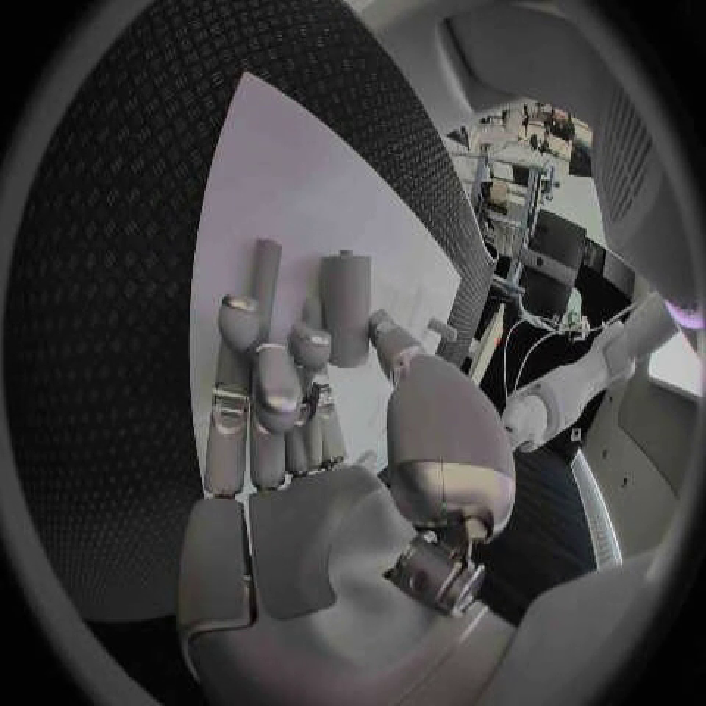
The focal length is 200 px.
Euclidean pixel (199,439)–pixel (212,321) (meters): 0.073
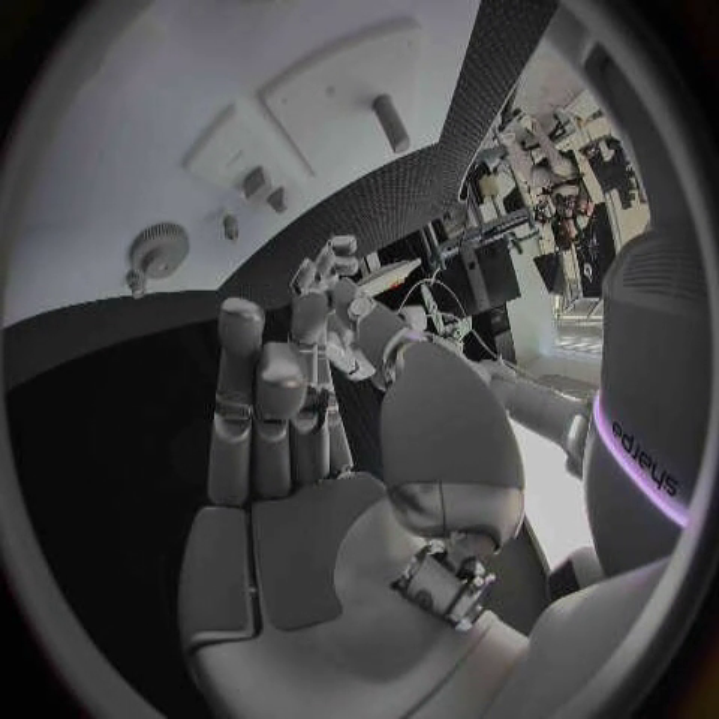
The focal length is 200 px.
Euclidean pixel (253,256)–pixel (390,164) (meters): 0.229
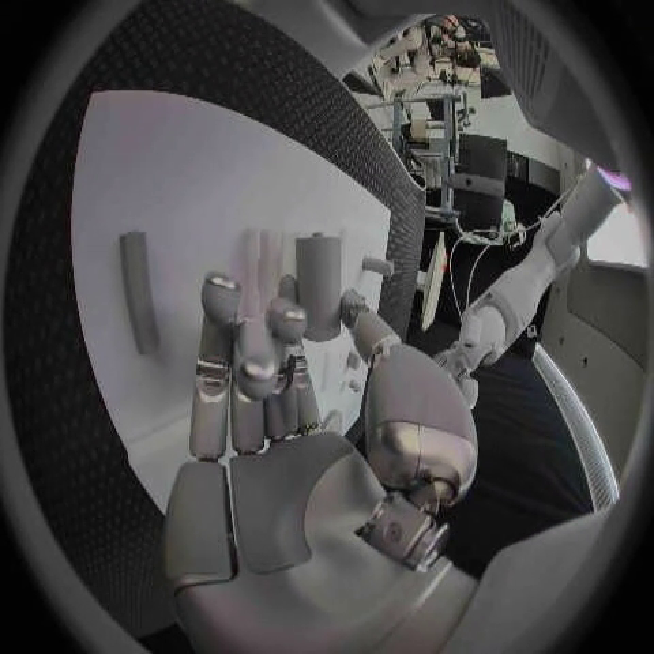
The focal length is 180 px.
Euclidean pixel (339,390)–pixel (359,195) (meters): 0.241
